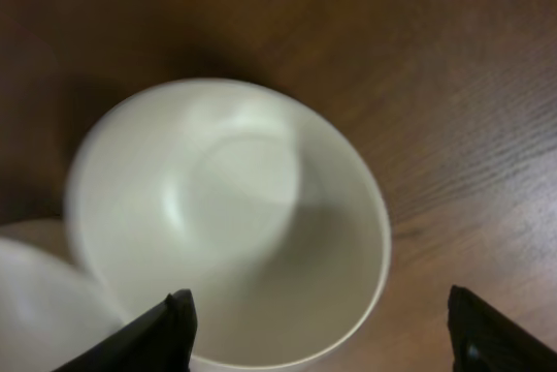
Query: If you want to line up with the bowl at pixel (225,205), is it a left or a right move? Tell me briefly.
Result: Left, that's it.
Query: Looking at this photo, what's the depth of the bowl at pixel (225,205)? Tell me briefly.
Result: Roughly 23.8 centimetres.
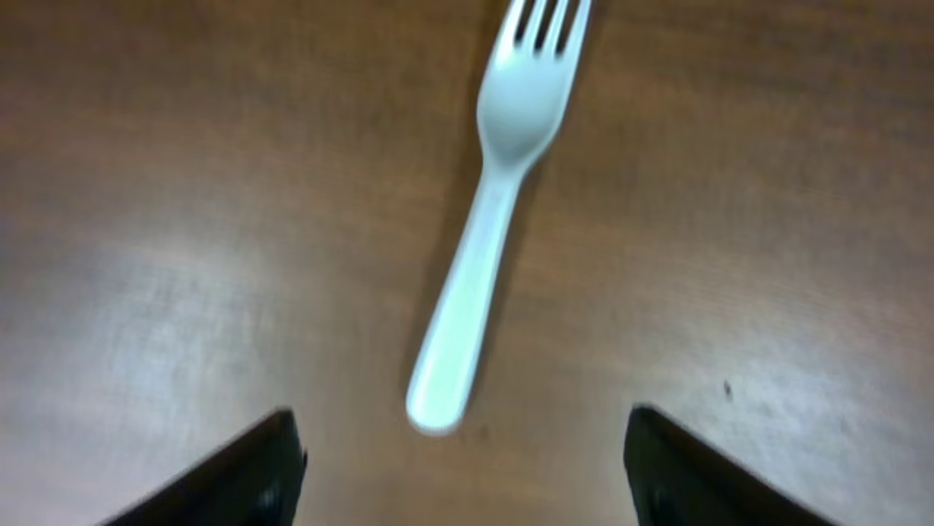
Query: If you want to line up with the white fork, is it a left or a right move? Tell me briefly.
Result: Right, that's it.
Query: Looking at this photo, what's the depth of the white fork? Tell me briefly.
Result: Roughly 13.6 centimetres.
